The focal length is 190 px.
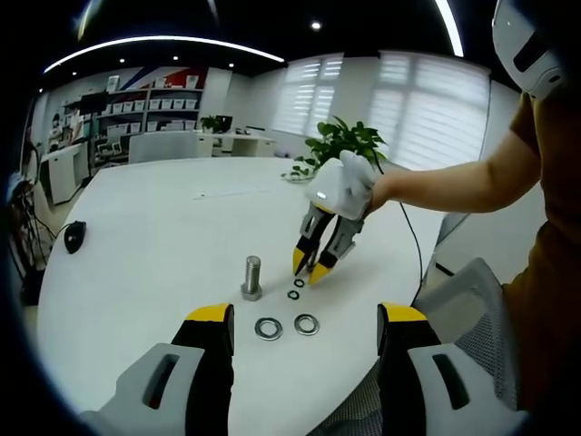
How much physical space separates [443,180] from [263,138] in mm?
3085

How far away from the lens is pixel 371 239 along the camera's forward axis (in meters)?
0.53

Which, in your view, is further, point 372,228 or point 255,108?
point 255,108

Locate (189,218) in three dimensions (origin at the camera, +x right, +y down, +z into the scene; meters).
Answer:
(-0.263, -0.012, 0.403)

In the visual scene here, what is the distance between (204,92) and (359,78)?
350.1cm

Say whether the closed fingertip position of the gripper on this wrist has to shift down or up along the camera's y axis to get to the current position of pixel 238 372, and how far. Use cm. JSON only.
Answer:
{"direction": "down", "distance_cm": 10.5}

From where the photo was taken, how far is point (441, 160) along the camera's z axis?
1.69 m

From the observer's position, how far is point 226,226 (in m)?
0.41

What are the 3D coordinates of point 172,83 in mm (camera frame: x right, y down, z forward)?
(-2834, -3138, 2701)

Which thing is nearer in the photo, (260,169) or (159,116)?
(260,169)

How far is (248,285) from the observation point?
251mm

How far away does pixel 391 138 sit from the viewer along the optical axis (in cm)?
207.7

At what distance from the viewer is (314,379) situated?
0.17 meters

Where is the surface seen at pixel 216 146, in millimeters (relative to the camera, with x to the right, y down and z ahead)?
(-1384, -1278, 2800)

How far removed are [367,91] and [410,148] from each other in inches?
42.08

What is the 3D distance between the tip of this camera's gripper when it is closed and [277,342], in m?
0.13

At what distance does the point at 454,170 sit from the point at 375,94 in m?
2.62

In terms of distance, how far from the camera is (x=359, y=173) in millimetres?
192

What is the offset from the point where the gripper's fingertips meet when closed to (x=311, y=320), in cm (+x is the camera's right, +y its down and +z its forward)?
(1.4, 7.8, 13.3)

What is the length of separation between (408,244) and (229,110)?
16.648 feet

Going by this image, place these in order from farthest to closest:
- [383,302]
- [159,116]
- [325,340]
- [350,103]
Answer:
1. [159,116]
2. [350,103]
3. [383,302]
4. [325,340]

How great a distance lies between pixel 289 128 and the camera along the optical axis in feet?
11.14

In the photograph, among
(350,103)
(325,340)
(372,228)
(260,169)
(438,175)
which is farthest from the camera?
(350,103)

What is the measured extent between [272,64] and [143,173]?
458.6cm

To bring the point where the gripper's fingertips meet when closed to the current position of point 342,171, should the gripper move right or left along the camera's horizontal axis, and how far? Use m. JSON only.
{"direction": "right", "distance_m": 0.045}

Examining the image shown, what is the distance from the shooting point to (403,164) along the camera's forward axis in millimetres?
2050

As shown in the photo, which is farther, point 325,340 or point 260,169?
point 260,169
